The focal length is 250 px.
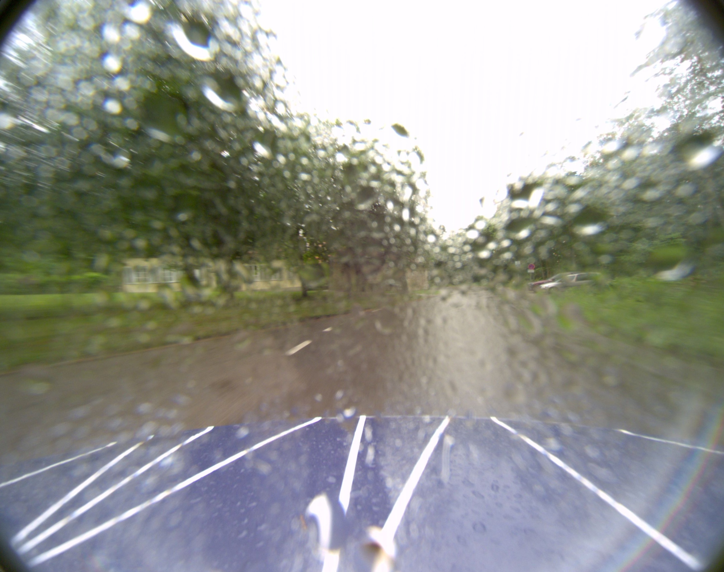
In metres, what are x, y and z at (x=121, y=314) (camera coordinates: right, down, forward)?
(-11.18, 1.17, 11.77)

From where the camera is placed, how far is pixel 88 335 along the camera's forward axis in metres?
7.08

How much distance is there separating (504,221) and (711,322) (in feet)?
104

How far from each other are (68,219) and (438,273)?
256 ft

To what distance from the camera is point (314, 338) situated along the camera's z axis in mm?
8382

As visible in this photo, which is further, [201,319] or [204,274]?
[204,274]

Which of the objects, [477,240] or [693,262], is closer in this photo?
[693,262]

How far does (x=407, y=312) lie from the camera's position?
14.8 m

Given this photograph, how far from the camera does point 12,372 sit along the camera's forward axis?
5.49 metres

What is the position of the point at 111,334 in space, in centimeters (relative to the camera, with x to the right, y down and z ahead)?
(-726, 130, 732)

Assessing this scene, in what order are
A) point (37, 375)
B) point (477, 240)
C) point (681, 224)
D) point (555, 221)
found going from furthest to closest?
point (477, 240)
point (555, 221)
point (681, 224)
point (37, 375)

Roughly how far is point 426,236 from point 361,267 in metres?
10.3

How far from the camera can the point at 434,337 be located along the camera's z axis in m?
8.07

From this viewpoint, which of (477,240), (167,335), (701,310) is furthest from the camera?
(477,240)

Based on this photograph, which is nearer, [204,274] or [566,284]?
[566,284]

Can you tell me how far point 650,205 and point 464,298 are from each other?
2177 cm

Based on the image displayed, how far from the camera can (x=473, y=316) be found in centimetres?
1255

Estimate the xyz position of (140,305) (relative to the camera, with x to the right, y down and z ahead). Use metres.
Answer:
(-12.99, 0.97, 14.81)

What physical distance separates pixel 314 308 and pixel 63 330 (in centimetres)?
888

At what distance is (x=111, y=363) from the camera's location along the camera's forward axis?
6293 mm

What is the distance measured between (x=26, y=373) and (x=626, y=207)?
4311 cm

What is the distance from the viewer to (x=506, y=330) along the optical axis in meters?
8.67

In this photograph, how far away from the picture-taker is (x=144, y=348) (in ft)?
23.8
